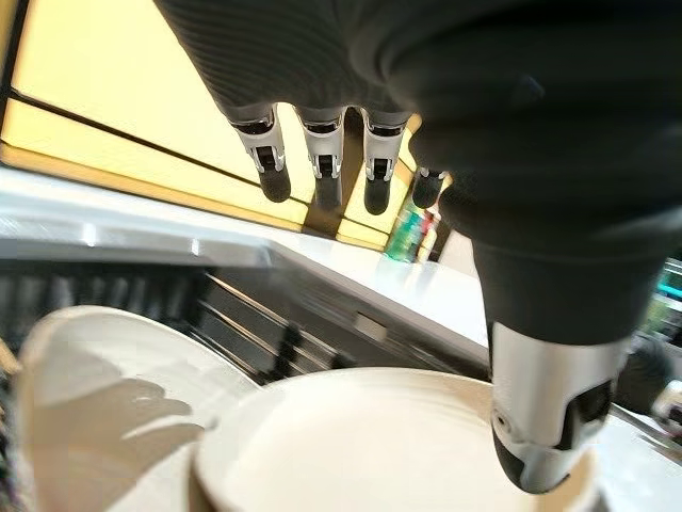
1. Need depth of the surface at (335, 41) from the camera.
6.3 cm
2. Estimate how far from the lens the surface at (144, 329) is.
25.3 cm
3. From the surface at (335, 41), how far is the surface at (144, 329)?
25.8 cm
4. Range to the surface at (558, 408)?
7.4 cm
